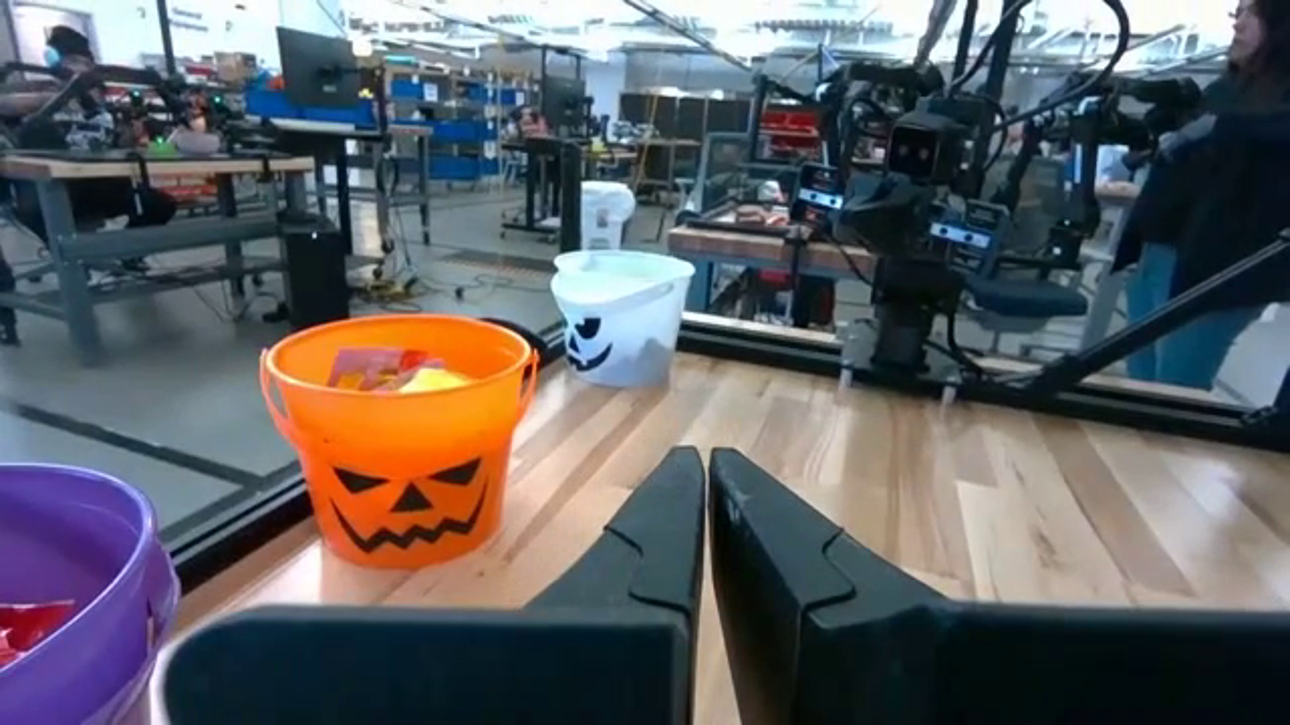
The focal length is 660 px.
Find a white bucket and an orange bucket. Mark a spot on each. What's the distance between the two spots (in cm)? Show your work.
White bucket: at (615, 288), depth: about 63.7 cm
Orange bucket: at (406, 452), depth: about 33.9 cm
Gap across the image: about 15.3 cm
Depth gap = 63.7 - 33.9 = 29.8 cm
Distance = sqrt(gap across the image^2 + depth gap^2) = sqrt(15.3^2 + 29.8^2) = 33.5 cm
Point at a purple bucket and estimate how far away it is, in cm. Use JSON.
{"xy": [83, 554], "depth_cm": 23.9}
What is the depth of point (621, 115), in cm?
511.3
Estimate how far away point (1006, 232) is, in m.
0.503
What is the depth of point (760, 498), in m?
0.084
